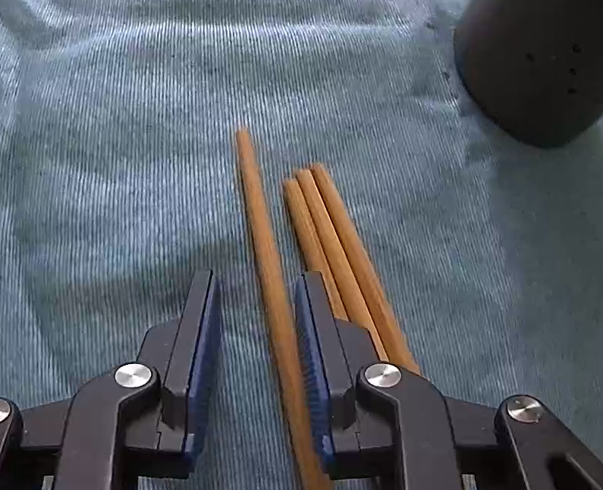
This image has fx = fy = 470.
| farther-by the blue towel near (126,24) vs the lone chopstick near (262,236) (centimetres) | 2.1 |
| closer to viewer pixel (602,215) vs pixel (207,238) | pixel (207,238) |
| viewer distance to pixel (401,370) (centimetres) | 8.6 |
